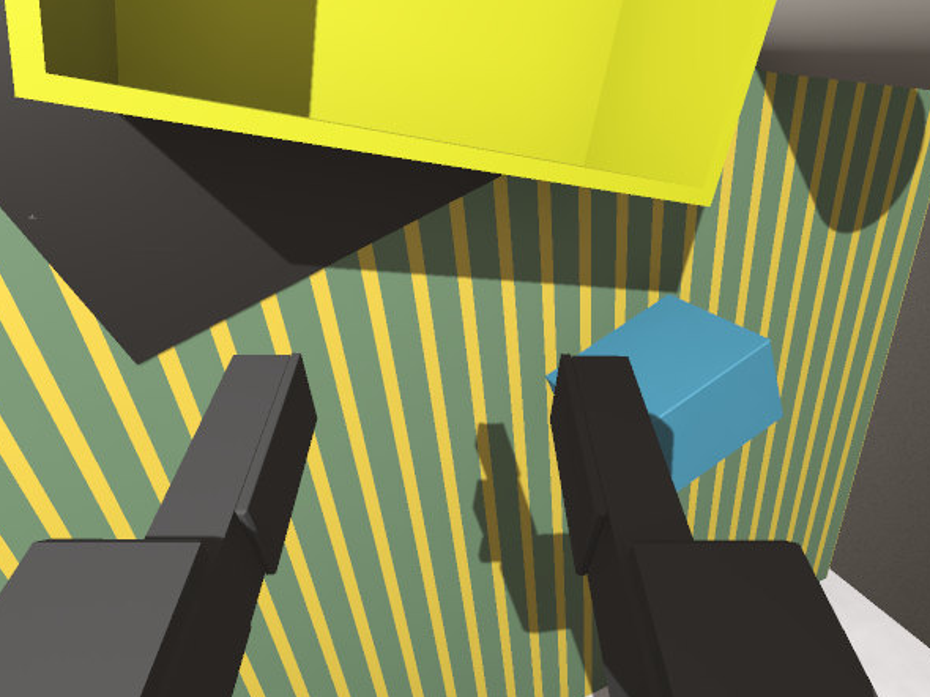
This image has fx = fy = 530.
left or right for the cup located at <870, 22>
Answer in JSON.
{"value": "right"}
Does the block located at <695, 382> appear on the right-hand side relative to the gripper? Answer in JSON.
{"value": true}
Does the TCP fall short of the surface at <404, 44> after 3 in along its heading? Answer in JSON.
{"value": true}
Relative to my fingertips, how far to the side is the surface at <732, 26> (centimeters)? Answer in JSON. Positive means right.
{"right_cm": 9.8}
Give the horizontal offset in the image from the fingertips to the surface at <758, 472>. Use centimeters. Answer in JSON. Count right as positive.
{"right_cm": 23.8}
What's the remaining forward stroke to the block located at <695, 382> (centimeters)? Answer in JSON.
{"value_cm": 10.6}
